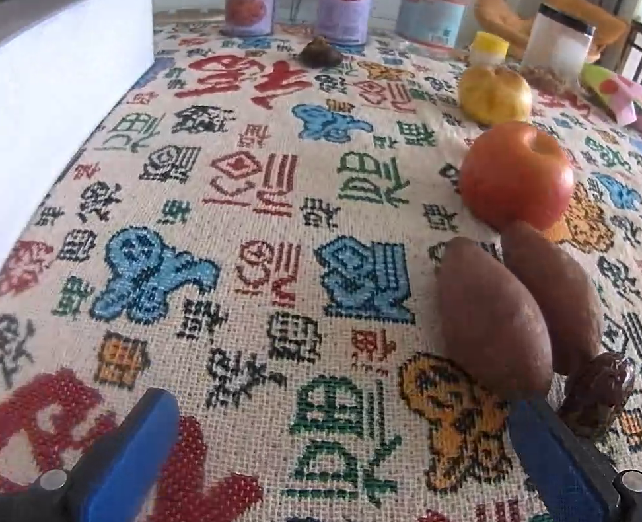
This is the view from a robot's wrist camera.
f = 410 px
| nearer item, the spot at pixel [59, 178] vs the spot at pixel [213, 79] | the spot at pixel [59, 178] |
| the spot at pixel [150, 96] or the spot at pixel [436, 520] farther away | the spot at pixel [150, 96] |
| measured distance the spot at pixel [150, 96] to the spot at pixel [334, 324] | 26.3 centimetres |
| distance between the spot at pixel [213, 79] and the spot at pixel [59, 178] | 17.2 centimetres |
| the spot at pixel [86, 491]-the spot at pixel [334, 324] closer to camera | the spot at pixel [86, 491] |
